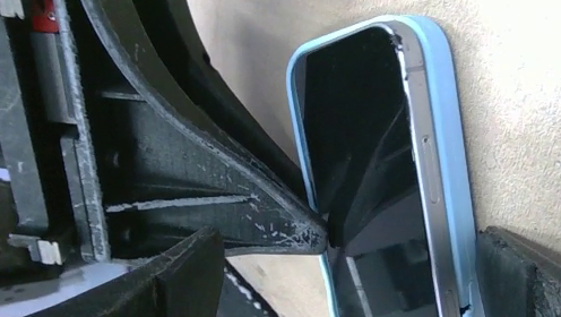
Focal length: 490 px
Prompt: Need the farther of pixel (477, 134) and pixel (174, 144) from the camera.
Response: The more distant is pixel (174, 144).

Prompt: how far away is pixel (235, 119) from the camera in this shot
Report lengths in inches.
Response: Roughly 7.7 inches.

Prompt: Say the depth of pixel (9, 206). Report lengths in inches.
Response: Roughly 14.4 inches.

